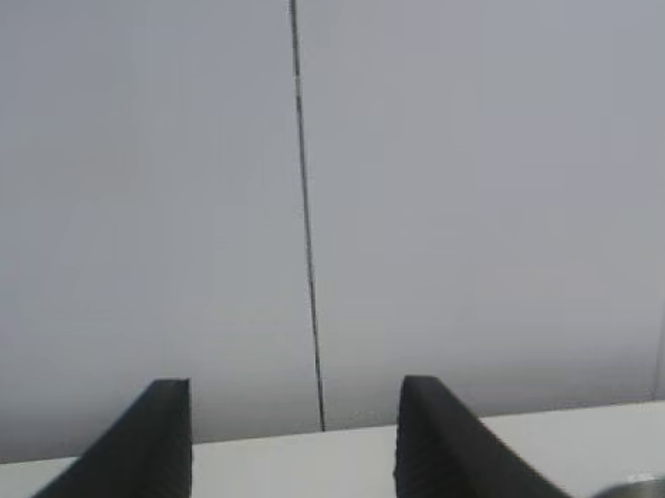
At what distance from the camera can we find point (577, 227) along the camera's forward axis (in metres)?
0.70

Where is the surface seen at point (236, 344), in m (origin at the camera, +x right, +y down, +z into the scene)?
(-0.095, 0.095, 0.723)

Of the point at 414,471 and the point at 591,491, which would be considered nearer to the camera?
the point at 414,471

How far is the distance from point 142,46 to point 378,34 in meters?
0.19

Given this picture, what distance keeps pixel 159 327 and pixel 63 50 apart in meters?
0.27

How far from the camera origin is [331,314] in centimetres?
71.8

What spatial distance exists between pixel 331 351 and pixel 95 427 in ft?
0.85

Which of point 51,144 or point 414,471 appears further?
point 51,144

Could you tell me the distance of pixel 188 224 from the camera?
0.66 m

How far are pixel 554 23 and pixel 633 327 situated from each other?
0.33 m

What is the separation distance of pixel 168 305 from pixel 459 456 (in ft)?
2.06

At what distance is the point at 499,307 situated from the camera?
0.73m

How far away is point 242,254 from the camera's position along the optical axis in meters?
0.68

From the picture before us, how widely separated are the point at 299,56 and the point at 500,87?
0.567 ft

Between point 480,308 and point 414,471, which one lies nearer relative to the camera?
point 414,471

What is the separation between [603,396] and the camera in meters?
0.80

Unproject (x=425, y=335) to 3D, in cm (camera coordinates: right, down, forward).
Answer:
(9.3, 8.7, 74.2)

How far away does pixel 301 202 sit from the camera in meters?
0.66

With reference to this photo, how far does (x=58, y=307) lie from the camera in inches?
26.87

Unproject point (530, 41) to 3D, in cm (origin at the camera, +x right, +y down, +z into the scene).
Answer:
(16.2, -17.0, 61.3)

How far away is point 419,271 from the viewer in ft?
2.31
